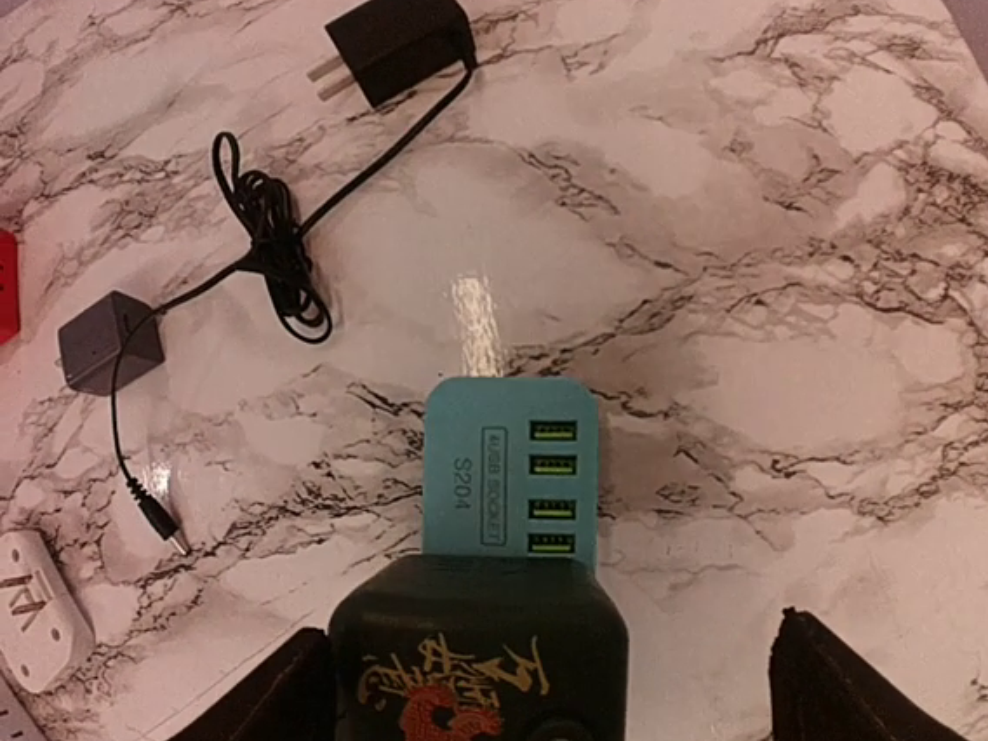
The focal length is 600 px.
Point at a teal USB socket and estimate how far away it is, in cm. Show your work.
Pixel: (512, 442)
Edge pixels: (425, 469), (597, 473)
Size in pixels = √((597 - 425)² + (473 - 469)²) = 172 px
True size ≈ 4.8 cm
Distance = focal length · true size / size in pixels = 600 · 4.8 / 172 = 16.7 cm
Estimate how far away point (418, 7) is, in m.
0.199
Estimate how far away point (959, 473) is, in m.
0.183
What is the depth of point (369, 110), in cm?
22.1
